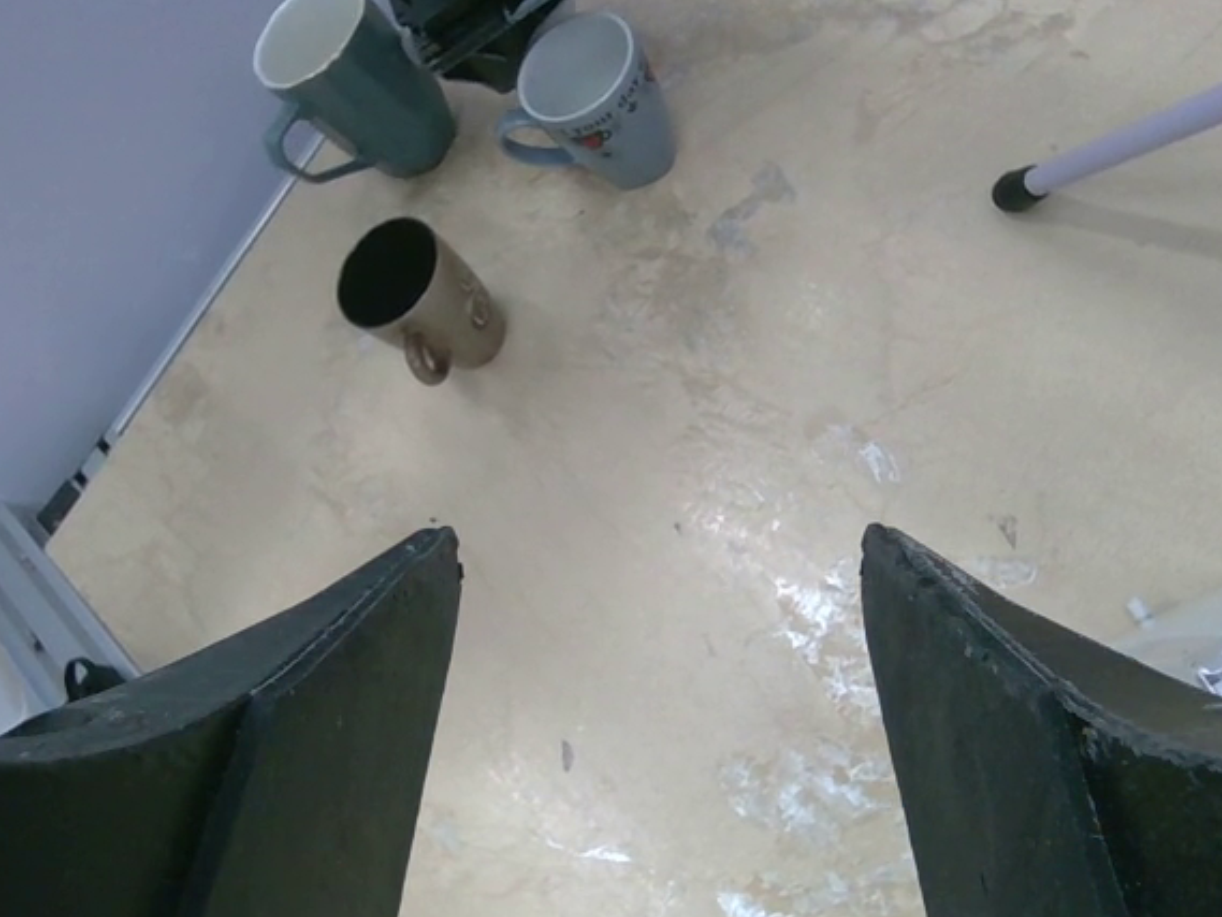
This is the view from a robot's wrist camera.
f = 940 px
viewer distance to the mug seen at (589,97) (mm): 496
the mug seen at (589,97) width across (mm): 83
